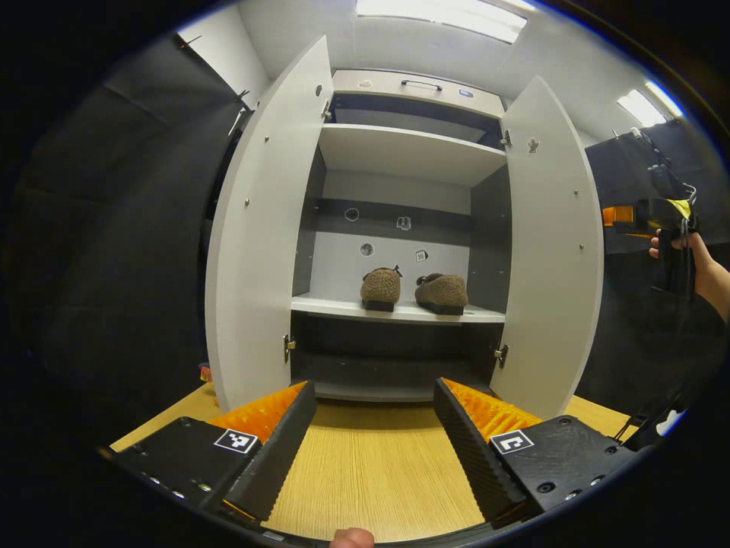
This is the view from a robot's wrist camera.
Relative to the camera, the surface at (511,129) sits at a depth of 38.8 cm.
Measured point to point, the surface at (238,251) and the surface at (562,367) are 46.7 cm apart.
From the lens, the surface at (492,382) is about 43.7 cm away.
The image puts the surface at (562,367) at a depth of 24.9 cm.
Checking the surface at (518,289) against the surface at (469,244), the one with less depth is the surface at (518,289).
